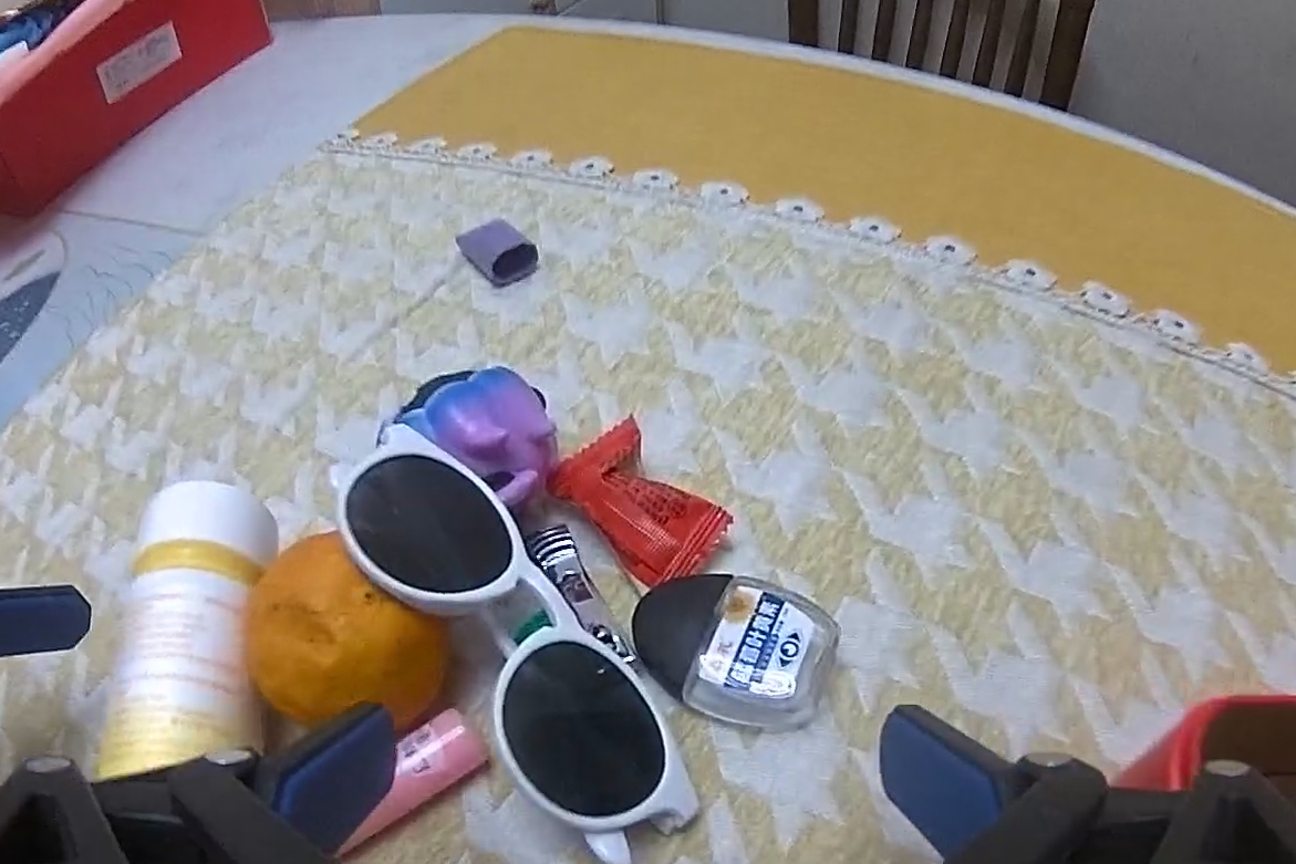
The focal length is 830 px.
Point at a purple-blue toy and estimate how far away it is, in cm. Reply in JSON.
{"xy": [483, 420], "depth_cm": 21.8}
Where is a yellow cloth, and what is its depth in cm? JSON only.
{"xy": [992, 454], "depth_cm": 25.6}
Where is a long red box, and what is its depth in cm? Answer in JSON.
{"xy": [116, 64], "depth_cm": 46.4}
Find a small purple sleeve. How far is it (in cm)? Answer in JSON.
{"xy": [497, 250], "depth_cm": 31.8}
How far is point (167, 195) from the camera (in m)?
0.434
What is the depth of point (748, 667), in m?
0.202
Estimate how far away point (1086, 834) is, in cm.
7.8
